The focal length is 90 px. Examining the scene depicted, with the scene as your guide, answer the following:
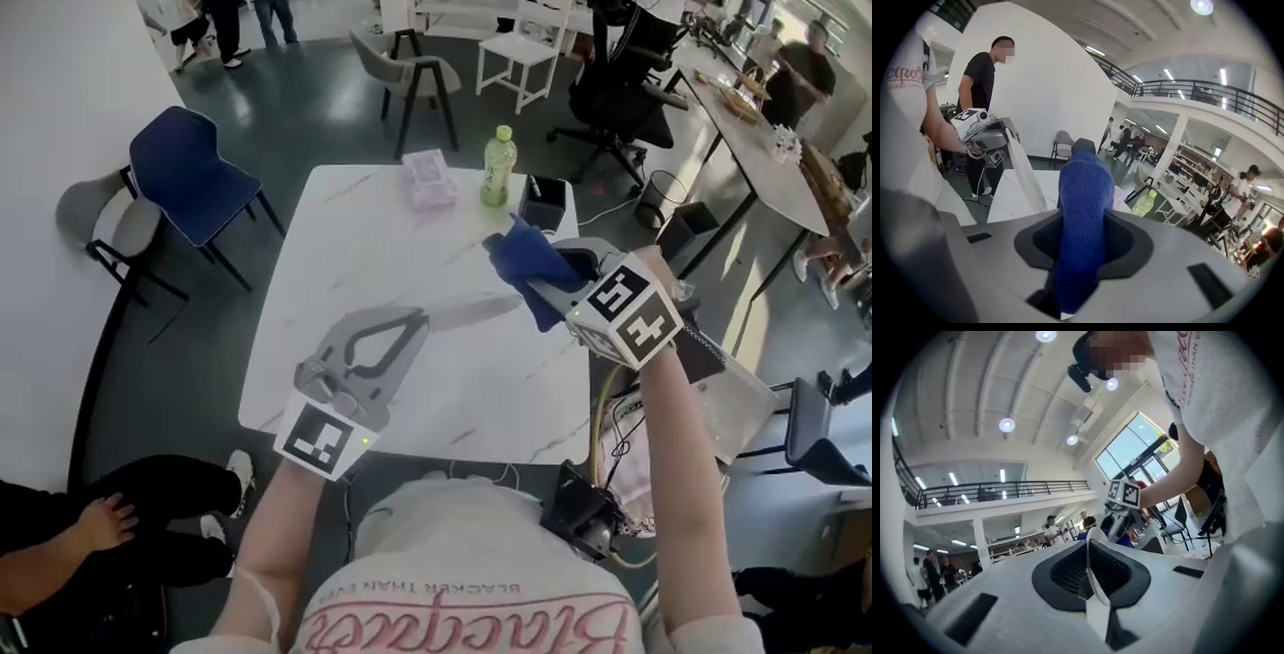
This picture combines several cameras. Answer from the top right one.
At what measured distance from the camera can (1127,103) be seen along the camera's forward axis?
348.9 centimetres

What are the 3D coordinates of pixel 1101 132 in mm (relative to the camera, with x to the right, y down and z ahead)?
(426, -721, 2293)

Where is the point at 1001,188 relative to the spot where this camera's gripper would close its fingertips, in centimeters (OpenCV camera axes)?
(-39.7, 7.7, 26.5)

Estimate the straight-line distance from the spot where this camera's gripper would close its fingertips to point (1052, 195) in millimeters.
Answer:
402

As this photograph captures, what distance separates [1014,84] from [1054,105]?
0.874 meters

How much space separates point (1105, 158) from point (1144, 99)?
2.751 metres

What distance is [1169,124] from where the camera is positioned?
3460 mm

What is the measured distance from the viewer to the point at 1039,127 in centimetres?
174.2

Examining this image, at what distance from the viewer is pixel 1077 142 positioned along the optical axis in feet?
5.292

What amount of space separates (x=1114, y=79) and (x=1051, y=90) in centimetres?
336.3

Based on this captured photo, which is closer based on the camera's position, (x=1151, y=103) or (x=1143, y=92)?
(x=1151, y=103)

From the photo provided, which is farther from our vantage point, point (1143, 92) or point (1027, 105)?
point (1143, 92)

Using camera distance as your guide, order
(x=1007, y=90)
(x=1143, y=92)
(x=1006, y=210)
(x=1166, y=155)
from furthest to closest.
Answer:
1. (x=1143, y=92)
2. (x=1166, y=155)
3. (x=1007, y=90)
4. (x=1006, y=210)

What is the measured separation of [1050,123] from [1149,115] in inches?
187.11

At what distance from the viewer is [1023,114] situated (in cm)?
150.0

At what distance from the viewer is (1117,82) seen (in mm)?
3301

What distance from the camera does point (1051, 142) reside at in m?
1.980

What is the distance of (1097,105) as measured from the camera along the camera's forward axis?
1.918 meters

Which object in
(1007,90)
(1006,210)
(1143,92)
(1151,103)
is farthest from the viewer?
(1143,92)

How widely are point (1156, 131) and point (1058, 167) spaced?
604.8 centimetres

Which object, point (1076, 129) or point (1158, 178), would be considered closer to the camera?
point (1076, 129)

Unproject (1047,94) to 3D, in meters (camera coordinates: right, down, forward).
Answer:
(-0.679, -1.257, 1.492)

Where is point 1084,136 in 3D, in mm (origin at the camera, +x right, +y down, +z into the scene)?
(17, -606, 2186)

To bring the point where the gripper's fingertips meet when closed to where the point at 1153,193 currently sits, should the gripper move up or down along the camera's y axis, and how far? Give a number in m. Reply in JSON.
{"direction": "down", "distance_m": 0.077}

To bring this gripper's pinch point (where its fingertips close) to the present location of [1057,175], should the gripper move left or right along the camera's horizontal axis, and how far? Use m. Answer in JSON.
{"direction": "left", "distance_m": 0.169}

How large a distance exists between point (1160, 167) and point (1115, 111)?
12.578ft

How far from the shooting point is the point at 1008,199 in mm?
342
